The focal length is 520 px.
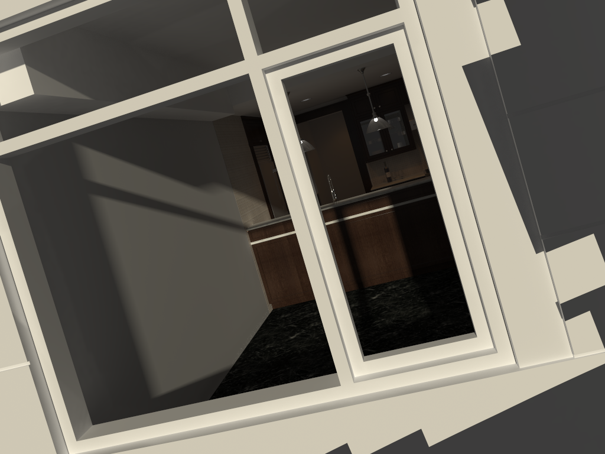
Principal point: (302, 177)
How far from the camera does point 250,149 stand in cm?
765

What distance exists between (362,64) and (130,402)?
4284 millimetres

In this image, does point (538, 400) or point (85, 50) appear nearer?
point (538, 400)

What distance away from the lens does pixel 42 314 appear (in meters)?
2.75

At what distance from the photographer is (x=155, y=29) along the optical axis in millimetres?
3991

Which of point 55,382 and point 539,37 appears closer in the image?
point 539,37

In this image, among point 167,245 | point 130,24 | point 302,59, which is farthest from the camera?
point 167,245

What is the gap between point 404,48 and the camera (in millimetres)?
2367

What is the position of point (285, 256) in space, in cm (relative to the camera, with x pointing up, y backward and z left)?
(-98, -649, 21)

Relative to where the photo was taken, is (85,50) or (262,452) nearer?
(262,452)

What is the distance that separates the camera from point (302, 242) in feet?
8.04

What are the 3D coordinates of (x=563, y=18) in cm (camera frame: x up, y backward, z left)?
(65, -213, -107)

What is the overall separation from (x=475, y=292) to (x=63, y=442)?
225 centimetres

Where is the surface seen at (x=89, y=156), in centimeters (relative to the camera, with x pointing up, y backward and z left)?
(15, -373, 152)

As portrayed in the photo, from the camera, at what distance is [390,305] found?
216 inches

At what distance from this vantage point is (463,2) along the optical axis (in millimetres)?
2206

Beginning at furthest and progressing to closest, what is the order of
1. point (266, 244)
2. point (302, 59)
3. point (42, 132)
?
point (266, 244)
point (42, 132)
point (302, 59)

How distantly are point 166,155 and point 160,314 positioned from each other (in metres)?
1.56

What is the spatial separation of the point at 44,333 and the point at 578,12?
9.67 feet

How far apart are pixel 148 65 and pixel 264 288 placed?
130 inches

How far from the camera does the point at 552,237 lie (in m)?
2.20

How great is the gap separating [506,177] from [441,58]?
579mm

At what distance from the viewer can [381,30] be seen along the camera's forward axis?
2342 millimetres
